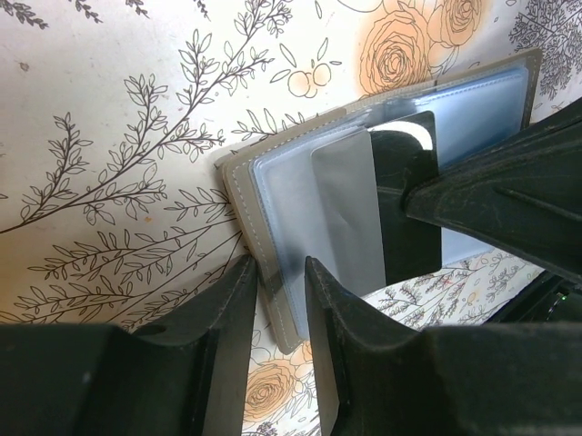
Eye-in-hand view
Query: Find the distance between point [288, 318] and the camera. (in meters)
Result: 0.166 m
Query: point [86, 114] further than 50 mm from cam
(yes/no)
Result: Yes
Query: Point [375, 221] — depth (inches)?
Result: 6.4 in
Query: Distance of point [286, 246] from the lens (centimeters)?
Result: 14.8 cm
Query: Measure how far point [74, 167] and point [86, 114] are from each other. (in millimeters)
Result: 16 mm
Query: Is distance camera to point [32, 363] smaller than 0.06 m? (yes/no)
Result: Yes
